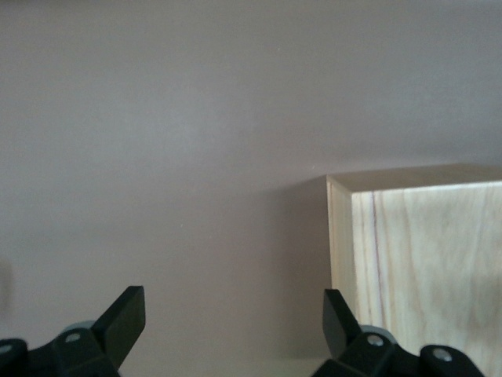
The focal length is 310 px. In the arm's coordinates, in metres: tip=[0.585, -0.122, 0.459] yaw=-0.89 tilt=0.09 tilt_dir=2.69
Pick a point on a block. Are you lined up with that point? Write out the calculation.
Block: at (416, 232)
Spot straight below the gripper: (267, 193)
Offset right in the image: about 0.207 m
Offset up in the image: about -0.026 m
Image right, in the arm's axes = (cos(yaw), sin(yaw)) = (cos(-0.89), sin(-0.89)) = (0.629, -0.777)
Image up, in the arm's axes = (-sin(yaw), cos(yaw)) = (0.777, 0.629)
Move = offset right * image right + offset up * image up = 0.207 * (0.629, -0.777) + (-0.026) * (0.777, 0.629) = (0.110, -0.177) m
Target = tip + move = (0.585, -0.122) + (0.110, -0.177) = (0.695, -0.299) m
Length of the move = sqrt(0.110^2 + (-0.177)^2) = 0.208 m
Lined up (within 0.02 m)? 0.208 >= 0.02, so no
